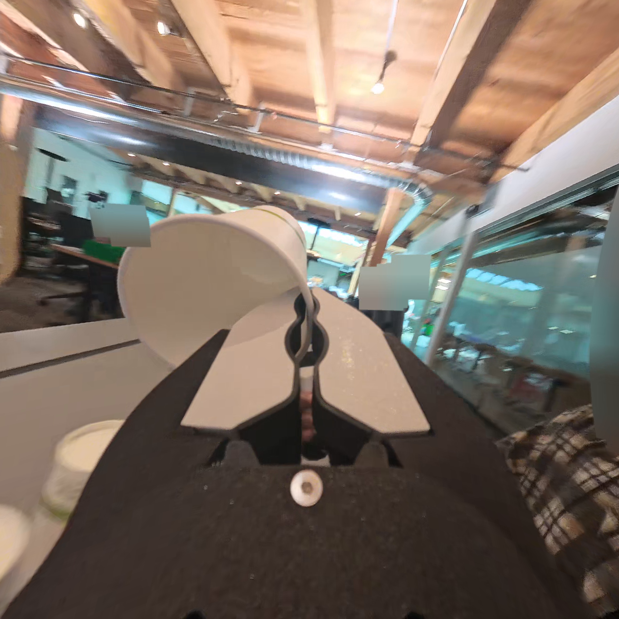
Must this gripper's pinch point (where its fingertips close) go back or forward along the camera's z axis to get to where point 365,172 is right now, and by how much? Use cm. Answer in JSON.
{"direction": "forward", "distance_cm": 351.5}

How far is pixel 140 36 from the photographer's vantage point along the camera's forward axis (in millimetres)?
3194

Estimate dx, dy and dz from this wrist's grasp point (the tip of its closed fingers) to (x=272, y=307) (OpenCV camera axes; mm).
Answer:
(-14, 9, -36)

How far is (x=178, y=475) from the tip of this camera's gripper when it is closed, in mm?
103

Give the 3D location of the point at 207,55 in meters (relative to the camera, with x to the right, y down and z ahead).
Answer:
(-1.136, -2.820, 2.881)

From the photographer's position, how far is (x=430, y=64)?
102.43 inches

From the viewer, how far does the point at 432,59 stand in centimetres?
254.4

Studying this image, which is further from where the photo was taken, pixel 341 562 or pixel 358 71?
pixel 358 71

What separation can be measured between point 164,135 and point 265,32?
8.986 ft

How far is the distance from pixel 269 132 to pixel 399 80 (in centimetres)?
212.7

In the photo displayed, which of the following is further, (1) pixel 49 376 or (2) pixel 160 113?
(2) pixel 160 113

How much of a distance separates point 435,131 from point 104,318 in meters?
4.597

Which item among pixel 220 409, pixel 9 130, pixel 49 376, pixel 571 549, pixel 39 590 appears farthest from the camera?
pixel 9 130

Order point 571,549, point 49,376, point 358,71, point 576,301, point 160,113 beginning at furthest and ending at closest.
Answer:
point 160,113 > point 358,71 > point 576,301 > point 49,376 > point 571,549

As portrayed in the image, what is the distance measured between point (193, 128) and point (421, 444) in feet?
16.686

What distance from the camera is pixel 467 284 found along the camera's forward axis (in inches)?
150.87

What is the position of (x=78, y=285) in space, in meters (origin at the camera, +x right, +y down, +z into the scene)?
(-3.366, -0.351, 3.790)

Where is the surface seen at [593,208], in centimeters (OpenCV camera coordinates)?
(290.7, -103.5, 265.9)

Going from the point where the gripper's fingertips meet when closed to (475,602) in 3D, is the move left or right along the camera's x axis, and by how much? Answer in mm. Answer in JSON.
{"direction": "right", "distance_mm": 25}

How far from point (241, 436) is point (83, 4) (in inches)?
183.64

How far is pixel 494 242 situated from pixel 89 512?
4515 mm

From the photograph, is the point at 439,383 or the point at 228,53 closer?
the point at 439,383

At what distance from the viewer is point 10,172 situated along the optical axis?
402 millimetres

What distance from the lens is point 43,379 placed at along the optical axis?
44.1 centimetres

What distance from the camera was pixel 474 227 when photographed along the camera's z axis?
12.768 feet

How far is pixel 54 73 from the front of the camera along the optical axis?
13.595 ft

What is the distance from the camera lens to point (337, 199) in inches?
174.55
